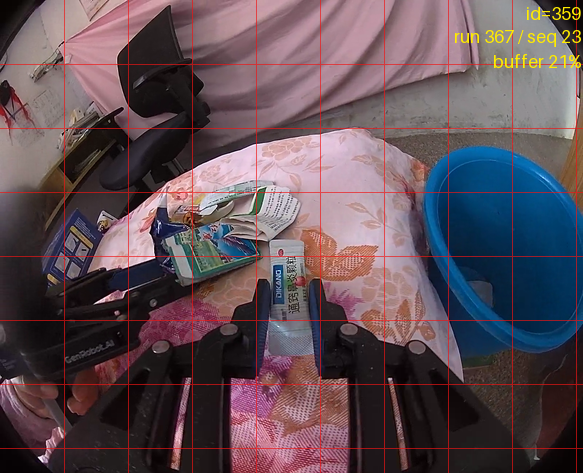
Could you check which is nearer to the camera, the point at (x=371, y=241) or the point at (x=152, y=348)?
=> point at (x=152, y=348)
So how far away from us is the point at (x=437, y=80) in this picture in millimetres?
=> 696
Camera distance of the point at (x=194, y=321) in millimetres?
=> 135
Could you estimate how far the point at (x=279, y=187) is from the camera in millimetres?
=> 211
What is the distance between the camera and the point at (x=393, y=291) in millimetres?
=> 121
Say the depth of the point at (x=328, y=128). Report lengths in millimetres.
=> 1020
